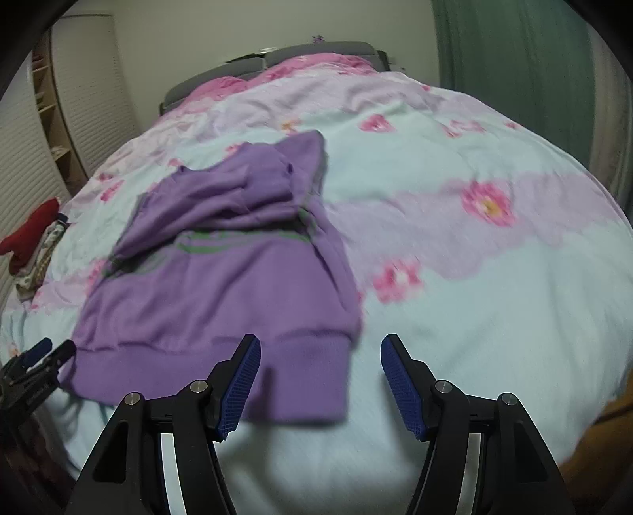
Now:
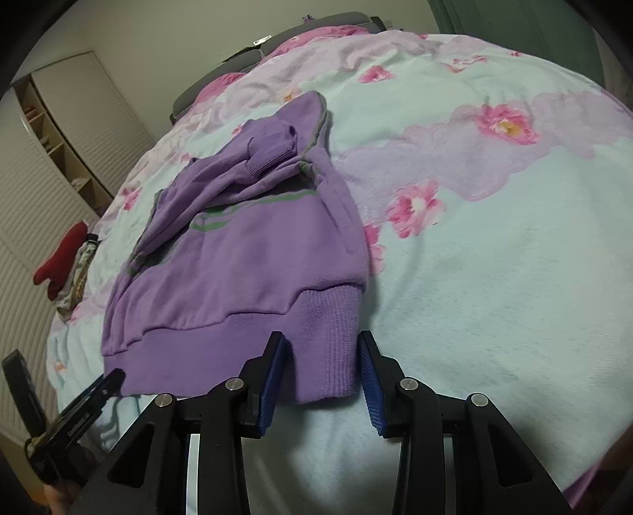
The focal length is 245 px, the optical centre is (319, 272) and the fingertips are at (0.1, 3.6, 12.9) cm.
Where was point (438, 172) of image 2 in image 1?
[421, 247]
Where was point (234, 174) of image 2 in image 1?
[229, 200]
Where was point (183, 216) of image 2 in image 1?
[168, 230]
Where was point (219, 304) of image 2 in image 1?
[205, 332]
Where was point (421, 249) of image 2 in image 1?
[399, 318]
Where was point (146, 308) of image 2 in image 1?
[124, 319]
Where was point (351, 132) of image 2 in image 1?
[345, 184]
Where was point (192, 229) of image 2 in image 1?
[179, 248]
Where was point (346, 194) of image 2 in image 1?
[344, 254]
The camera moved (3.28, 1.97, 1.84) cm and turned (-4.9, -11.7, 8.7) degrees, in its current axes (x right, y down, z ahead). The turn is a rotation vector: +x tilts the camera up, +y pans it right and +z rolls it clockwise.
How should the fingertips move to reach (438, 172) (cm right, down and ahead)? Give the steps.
Same point in image 1: (421, 247)
Lens distortion: too large to triangulate
Depth by eye ≈ 15.8 cm
Right of the camera ≈ 9.0 cm
Down from the camera ≈ -7.6 cm
Offset = (right, down, depth) - fingertips = (9.0, -7.6, 15.8) - (0.1, 3.6, 12.9) = (8.9, -11.2, 2.9) cm
Would closing now pinch that exact spot? no
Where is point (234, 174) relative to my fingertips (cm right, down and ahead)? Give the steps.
Same point in image 1: (229, 200)
Lens distortion: large, but it has little effect on this depth
Corrected for the turn = (229, 200) rotated by (4.9, 11.7, -8.7) degrees = (270, 192)
Disparity in x = 270 - 234 = 36 px
Pixels from centre = 270 - 319 = -49 px
Depth = (focal length * move right - pixels from centre * move ahead) / disparity = (245 * 3.28 - (-49) * 1.84) / 36 = (803.6 - (-90.16)) / 36 = 893.76 / 36 = 24.8 cm
Right of the camera ≈ -9.6 cm
Down from the camera ≈ -11.1 cm
Offset = (right, down, depth) - fingertips = (-9.6, -11.1, 24.8) - (0.1, 3.6, 12.9) = (-9.7, -14.7, 11.9) cm
Would closing now pinch that exact spot? no
